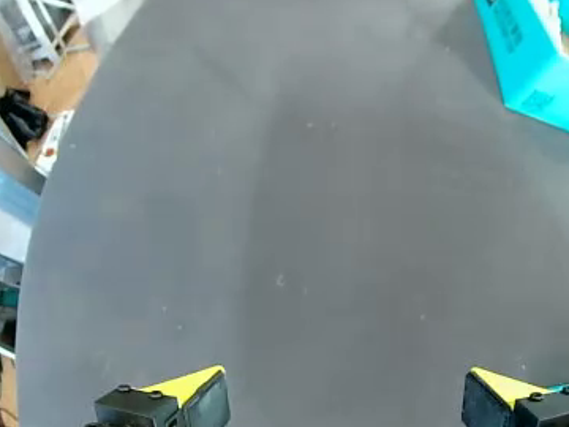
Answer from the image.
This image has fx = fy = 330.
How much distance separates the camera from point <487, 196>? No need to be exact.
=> The depth is 358 mm.
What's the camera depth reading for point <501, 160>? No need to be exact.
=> Estimated at 377 mm.
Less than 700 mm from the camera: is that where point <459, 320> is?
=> Yes.
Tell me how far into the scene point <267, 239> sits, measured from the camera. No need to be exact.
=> Estimated at 344 mm.
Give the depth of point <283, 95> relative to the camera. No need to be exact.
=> Maybe 410 mm.
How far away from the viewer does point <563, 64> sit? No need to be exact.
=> I'd estimate 288 mm.
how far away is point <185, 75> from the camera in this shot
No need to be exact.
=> Approximately 430 mm.
